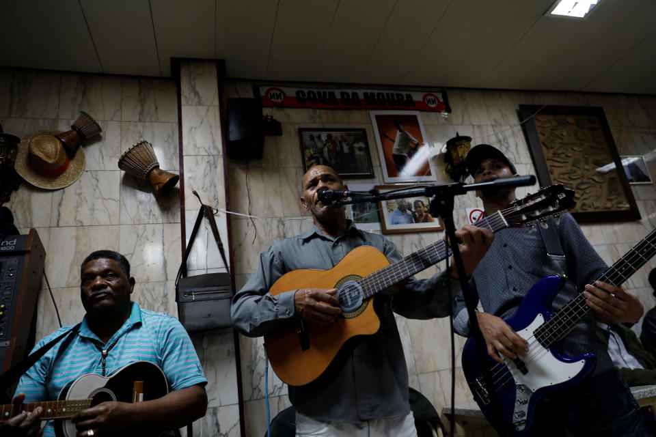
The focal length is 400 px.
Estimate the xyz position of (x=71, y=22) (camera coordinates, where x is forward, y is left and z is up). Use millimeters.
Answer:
(3086, 1969, 1507)

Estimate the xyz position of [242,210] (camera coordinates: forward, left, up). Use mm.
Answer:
(3422, 730, 67)

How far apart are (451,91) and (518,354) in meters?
3.36

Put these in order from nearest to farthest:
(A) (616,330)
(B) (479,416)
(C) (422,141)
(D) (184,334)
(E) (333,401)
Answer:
(E) (333,401), (D) (184,334), (B) (479,416), (A) (616,330), (C) (422,141)

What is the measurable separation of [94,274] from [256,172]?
173 centimetres

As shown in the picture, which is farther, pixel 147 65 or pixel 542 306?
pixel 147 65

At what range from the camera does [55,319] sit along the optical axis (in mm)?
2828

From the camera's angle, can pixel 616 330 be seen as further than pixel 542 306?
Yes

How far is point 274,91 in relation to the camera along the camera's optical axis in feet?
12.7

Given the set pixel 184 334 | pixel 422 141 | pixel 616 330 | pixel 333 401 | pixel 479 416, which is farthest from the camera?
pixel 422 141

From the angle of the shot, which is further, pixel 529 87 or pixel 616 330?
pixel 529 87

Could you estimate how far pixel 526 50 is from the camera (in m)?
4.01

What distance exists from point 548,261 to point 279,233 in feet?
6.86

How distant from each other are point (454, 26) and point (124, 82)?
3010 mm

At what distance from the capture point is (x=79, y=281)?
2951mm

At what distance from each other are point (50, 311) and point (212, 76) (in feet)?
7.44

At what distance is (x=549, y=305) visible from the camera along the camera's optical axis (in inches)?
69.5

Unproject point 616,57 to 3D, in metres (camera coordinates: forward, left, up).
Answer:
(4.25, -3.05, 1.70)

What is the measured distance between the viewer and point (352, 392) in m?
1.69

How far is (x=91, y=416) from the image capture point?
1.52m

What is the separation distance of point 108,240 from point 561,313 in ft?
9.99

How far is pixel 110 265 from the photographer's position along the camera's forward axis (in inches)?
83.4

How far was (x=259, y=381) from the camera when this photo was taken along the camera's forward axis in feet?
9.65
